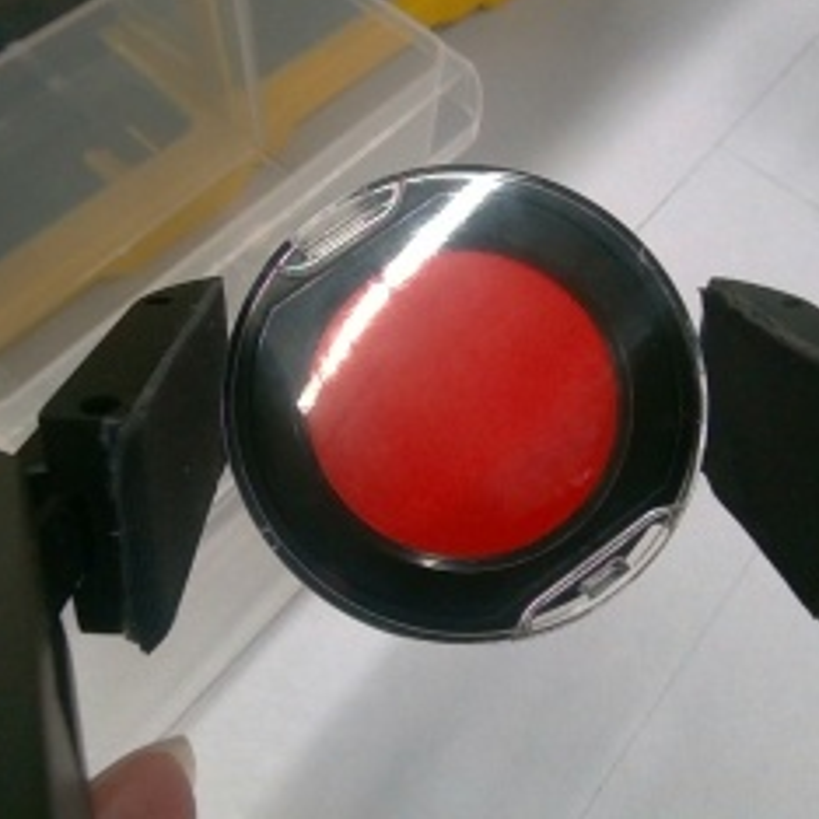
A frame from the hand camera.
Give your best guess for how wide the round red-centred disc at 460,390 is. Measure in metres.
0.036 metres.
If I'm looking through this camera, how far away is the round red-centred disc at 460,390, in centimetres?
9.0 centimetres.
